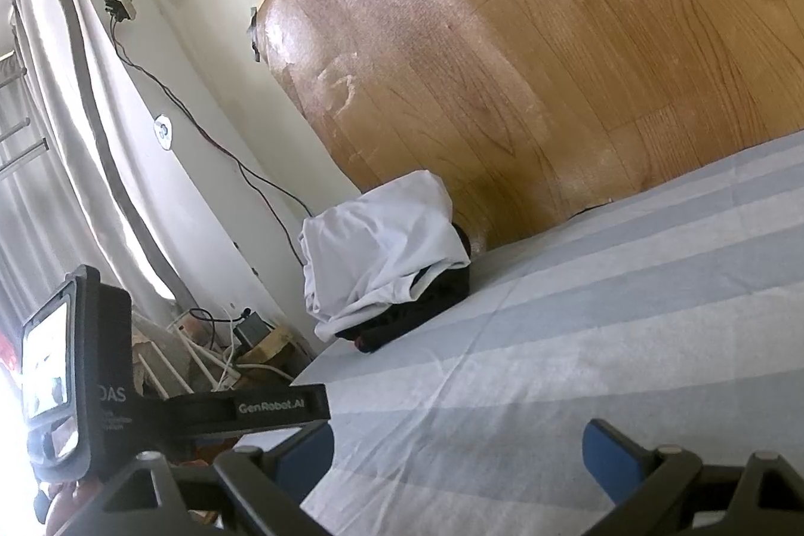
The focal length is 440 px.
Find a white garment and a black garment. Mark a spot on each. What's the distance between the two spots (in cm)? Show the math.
White garment: at (364, 248), depth: about 53.9 cm
Black garment: at (451, 286), depth: about 48.5 cm
Offset in the image plane: about 12.0 cm
Depth offset = 53.9 - 48.5 = 5.4 cm
Straight-line distance = sqrt(offset in the image plane^2 + depth offset^2) = sqrt(12.0^2 + 5.4^2) = 13.2 cm
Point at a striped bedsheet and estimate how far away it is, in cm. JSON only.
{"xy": [733, 310], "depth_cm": 18.0}
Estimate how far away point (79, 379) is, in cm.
12.4
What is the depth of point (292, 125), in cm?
69.9
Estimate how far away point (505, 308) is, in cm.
37.7
